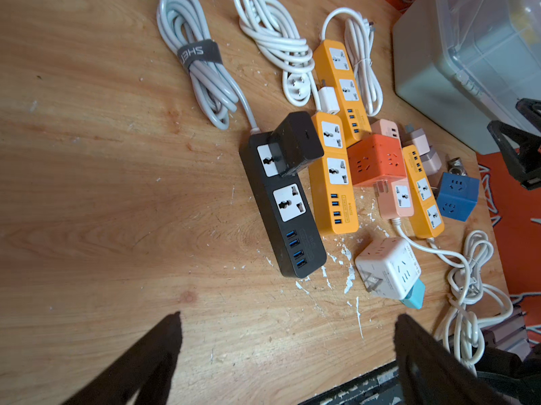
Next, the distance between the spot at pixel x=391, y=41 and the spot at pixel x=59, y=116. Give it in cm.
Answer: 60.0cm
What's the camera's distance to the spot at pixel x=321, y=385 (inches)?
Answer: 10.5in
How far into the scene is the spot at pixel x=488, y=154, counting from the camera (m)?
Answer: 0.618m
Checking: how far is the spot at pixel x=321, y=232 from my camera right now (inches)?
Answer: 11.5in
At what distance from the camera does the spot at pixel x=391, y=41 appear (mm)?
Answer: 487mm
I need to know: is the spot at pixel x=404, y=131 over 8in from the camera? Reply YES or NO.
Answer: YES
